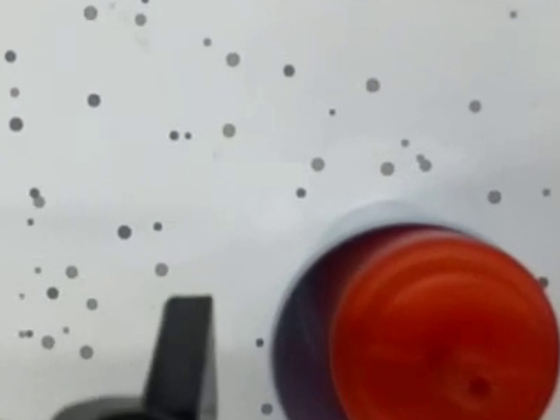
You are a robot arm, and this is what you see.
the red sauce bottle seen at (446, 347) distance from lens: 142mm
the spot at pixel (310, 386) distance from lens: 159mm
the white speckled countertop seen at (249, 20) distance from lens: 232mm
the spot at pixel (23, 152) distance from lens: 239mm
the spot at pixel (416, 236) distance from lens: 154mm
the spot at pixel (197, 12) distance from lens: 233mm
